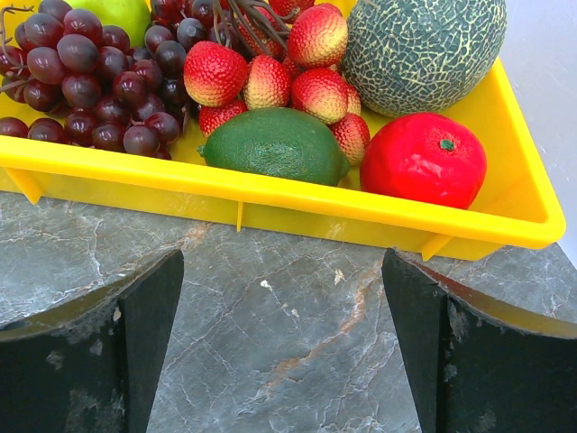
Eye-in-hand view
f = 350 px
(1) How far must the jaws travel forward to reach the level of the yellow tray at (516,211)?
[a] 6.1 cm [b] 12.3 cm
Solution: a
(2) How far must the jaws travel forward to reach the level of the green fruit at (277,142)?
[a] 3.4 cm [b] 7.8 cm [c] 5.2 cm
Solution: b
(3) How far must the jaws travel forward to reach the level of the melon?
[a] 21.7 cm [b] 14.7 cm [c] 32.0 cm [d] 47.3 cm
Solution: b
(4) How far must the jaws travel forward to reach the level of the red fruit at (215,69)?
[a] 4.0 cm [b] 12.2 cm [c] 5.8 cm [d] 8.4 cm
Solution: b
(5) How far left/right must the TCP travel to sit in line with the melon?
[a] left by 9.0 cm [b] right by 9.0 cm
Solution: b
